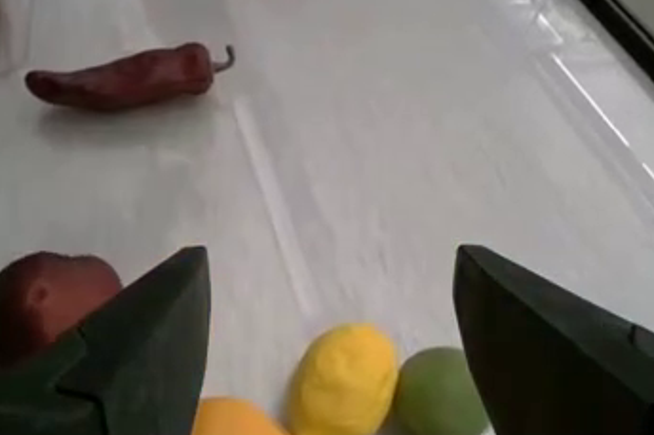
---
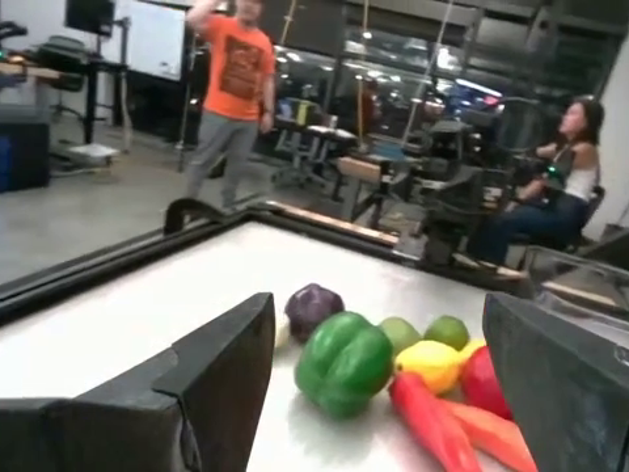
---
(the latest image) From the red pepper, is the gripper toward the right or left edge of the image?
left

